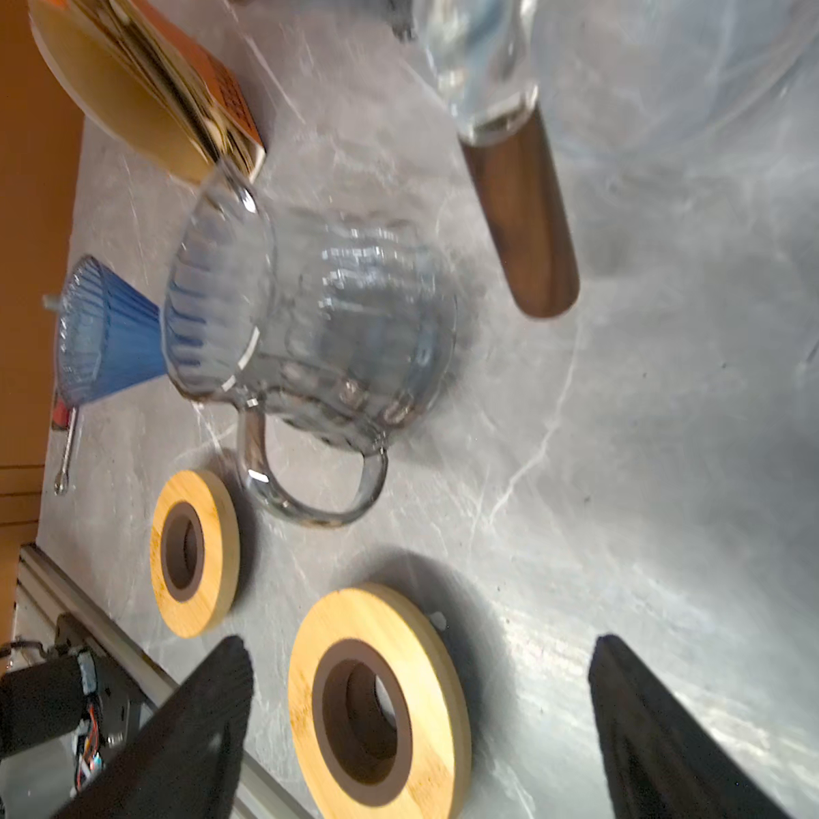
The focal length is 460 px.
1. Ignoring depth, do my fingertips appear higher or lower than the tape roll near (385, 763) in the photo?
Higher
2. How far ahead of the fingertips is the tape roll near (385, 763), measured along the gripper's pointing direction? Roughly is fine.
2 in
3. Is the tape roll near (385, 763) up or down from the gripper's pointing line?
Down
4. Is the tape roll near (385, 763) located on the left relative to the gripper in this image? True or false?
True
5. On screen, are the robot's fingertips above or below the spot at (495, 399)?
Below
